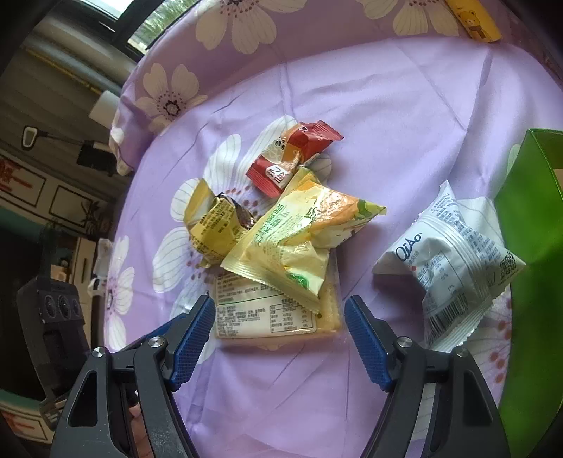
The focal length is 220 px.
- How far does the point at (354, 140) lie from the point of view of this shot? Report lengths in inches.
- About 6.3 in.
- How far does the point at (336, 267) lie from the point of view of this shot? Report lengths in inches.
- About 5.0 in.
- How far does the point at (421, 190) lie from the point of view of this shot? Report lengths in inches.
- About 4.8 in.
